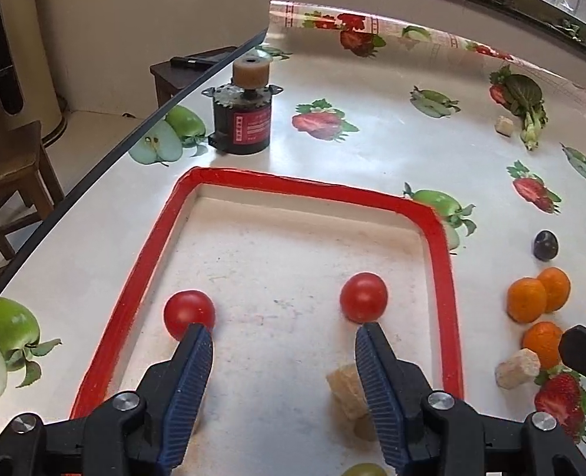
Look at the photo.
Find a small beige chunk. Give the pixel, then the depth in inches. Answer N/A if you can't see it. (505, 124), 16.9 inches
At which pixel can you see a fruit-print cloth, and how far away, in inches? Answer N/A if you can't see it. (390, 135), 15.5 inches
